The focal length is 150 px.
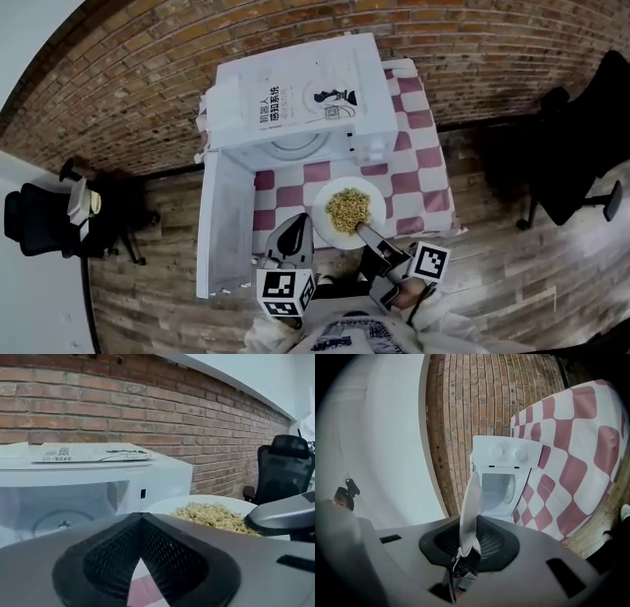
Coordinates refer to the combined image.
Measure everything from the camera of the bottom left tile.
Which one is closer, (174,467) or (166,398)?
(174,467)

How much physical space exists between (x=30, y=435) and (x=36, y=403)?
12.4 centimetres

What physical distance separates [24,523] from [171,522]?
460 mm

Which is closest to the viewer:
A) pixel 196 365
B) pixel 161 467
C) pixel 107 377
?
pixel 161 467

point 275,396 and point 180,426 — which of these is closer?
point 180,426

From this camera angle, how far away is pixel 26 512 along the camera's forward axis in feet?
1.272

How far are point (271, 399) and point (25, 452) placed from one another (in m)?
1.790

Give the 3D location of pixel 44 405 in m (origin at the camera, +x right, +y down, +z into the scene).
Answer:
(-0.418, -0.255, 0.422)

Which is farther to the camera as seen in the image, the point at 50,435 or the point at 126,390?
the point at 126,390

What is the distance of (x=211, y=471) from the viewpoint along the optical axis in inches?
42.09

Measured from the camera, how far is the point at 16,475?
19.1 centimetres

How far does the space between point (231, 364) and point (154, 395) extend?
551mm

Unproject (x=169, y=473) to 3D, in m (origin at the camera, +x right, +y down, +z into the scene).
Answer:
(0.026, -0.014, 0.328)

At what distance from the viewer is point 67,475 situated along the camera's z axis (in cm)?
24.0

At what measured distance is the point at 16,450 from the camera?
258 millimetres

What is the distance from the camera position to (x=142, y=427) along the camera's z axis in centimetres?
67.5

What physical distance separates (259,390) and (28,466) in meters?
1.467

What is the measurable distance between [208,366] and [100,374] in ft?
1.783

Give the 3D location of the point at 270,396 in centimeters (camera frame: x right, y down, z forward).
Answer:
(109.9, -70.7, 113.7)

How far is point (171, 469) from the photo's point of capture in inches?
12.92

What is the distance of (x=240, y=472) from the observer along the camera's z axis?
4.384ft

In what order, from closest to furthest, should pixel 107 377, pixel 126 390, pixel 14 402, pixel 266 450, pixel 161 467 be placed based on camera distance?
pixel 161 467
pixel 14 402
pixel 107 377
pixel 126 390
pixel 266 450

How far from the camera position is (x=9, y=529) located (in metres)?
0.299
